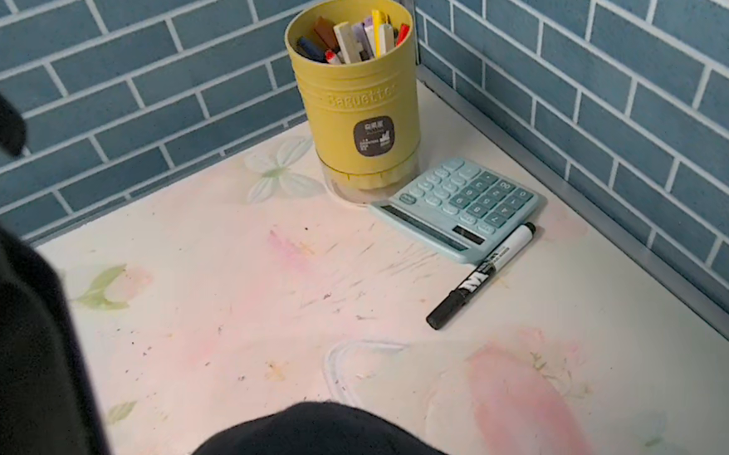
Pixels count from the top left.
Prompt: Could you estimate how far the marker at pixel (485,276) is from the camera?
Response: About 20.5 in

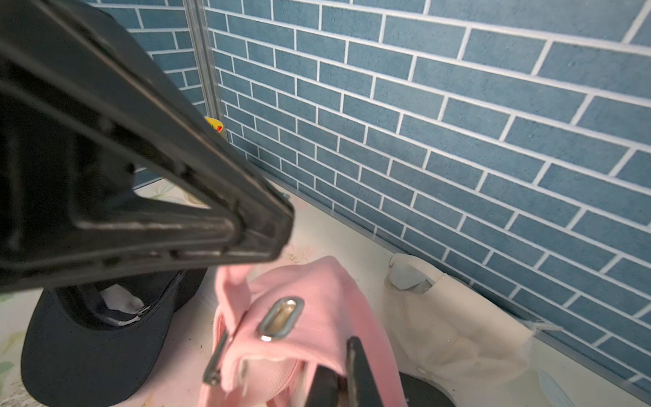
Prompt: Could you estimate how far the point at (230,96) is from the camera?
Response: About 28.0 in

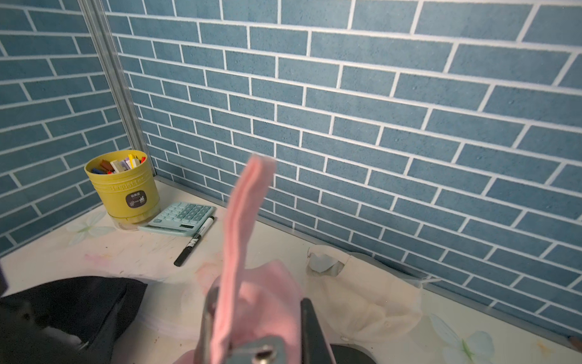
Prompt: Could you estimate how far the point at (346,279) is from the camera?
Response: About 13.4 in

